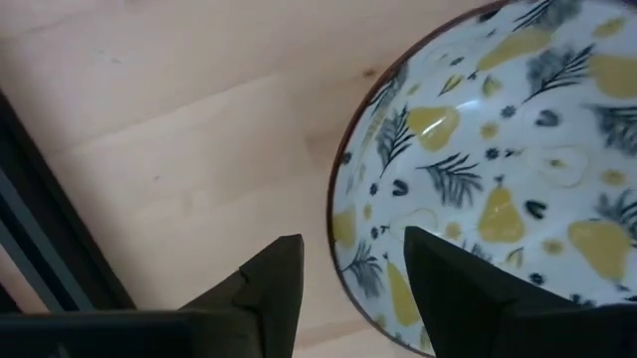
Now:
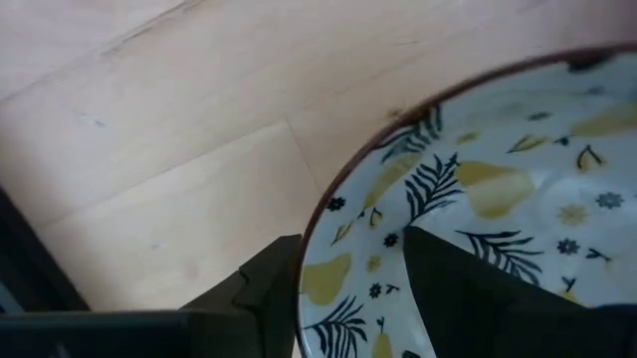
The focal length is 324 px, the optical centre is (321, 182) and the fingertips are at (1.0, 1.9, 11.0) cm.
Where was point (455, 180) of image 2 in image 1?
[407, 127]
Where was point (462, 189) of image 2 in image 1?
[413, 133]
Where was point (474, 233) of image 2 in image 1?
[429, 165]
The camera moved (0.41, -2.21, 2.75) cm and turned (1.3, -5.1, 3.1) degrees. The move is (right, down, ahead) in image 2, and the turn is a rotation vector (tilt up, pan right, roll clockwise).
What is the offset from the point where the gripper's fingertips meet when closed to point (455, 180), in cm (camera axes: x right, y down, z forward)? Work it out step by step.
Same point in image 1: (407, 127)
Lens distortion: small
Corrected for the turn = (407, 127) rotated by (-1.3, 5.1, -3.1) degrees = (435, 128)
Parallax in y = 128 − 180 = -52 px
Pixels from centre = 128 − 182 = -54 px
Depth = (focal length × move down − pixels from centre × move ahead) ÷ parallax = (324 × (-2.21) − (-54) × 2.75) ÷ (-52) = (-716.04 − (-148.5)) ÷ (-52) = -567.54 ÷ (-52) = 10.9 cm
Right of the camera = (x − centre x) × depth ÷ focal length = (455 − 321) × 10.9 ÷ 324 = 4.5 cm
Down from the camera = (y − centre y) × depth ÷ focal length = (180 − 182) × 10.9 ÷ 324 = -0.1 cm
Offset = (right, down, depth) − fingertips = (4.5, -0.1, 10.9) − (1.0, 1.9, 11.0) = (3.5, -2.0, -0.1) cm
If I closed now, would that point be between the fingertips? no
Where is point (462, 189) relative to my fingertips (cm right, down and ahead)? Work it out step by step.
Same point in image 1: (413, 133)
Lens distortion: small
Corrected for the turn = (413, 133) rotated by (-1.3, 5.1, -3.1) degrees = (442, 133)
Parallax in y = 133 − 189 = -56 px
Pixels from centre = 133 − 182 = -49 px
Depth = (focal length × move down − pixels from centre × move ahead) ÷ parallax = (324 × (-2.21) − (-49) × 2.75) ÷ (-56) = (-716.04 − (-134.75)) ÷ (-56) = -581.29 ÷ (-56) = 10.4 cm
Right of the camera = (x − centre x) × depth ÷ focal length = (462 − 321) × 10.4 ÷ 324 = 4.5 cm
Down from the camera = (y − centre y) × depth ÷ focal length = (189 − 182) × 10.4 ÷ 324 = 0.2 cm
Offset = (right, down, depth) − fingertips = (4.5, 0.2, 10.4) − (1.0, 1.9, 11.0) = (3.5, -1.7, -0.6) cm
If I closed now, would that point be between the fingertips? maybe
